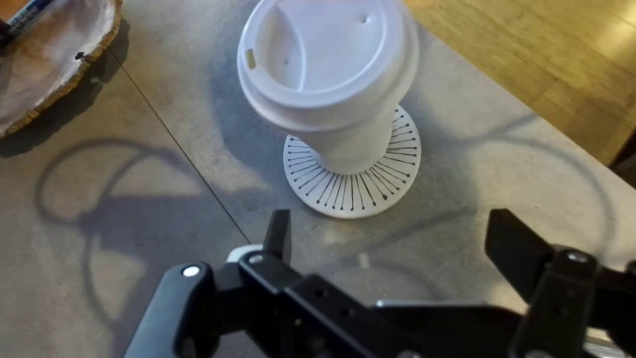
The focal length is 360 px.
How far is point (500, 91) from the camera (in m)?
0.27
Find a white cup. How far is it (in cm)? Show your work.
Position in the image: (328, 60)
Edge pixels: (241, 87), (409, 87)
Size in pixels = 409 - 241 = 168 px
Real size ≈ 7.8 cm
Distance = focal length · real size / size in pixels = 360 · 7.8 / 168 = 16.7 cm
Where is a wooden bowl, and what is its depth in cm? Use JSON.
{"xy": [47, 58], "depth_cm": 35.8}
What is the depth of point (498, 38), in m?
1.14
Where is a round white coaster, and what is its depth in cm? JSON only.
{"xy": [348, 197], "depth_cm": 26.0}
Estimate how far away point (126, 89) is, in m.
0.34
